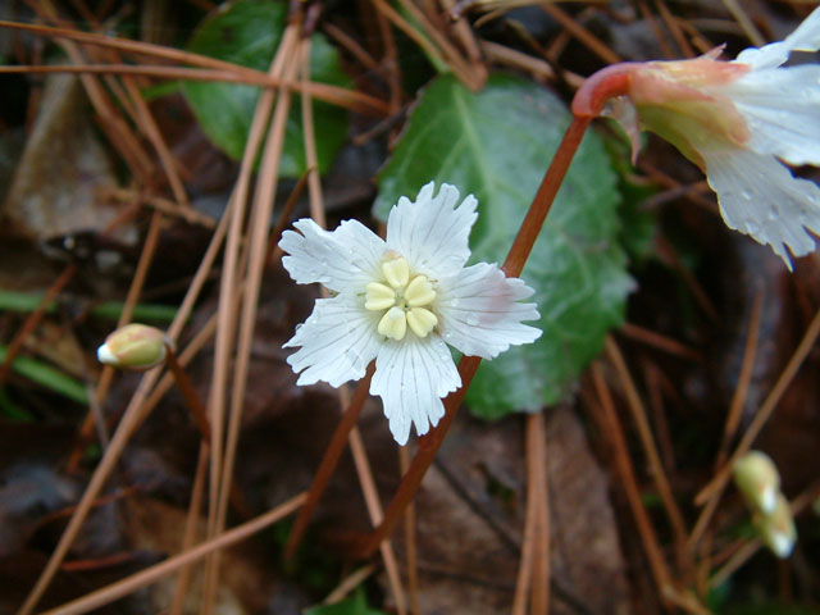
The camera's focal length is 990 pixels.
Input: What is the depth value of the reddish flower stem at (472,363)?
Output: 9.1 centimeters
Input: How far from the camera would you say the flower center is?
Output: 9.1 centimeters
Input: i need the depth for the green leaf at (504,190)
Output: 13.2 centimeters
Input: Where along the depth axis is the flower petal at (414,383), counting from the camera?
Output: 8.8 centimeters
